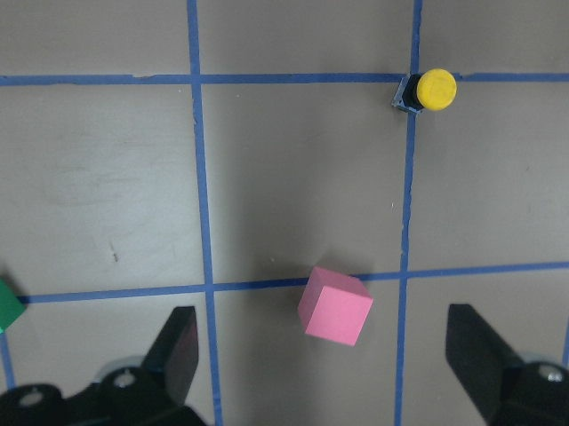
From the viewpoint of this photo, the surface at (432, 366) is 547 millimetres away.
The camera depth at the surface at (549, 272) is 538 millimetres.
Of the pair the surface at (38, 184) and the surface at (516, 212), the one farther out is the surface at (516, 212).
Measured from the camera, the surface at (82, 166) is 437 millimetres away.
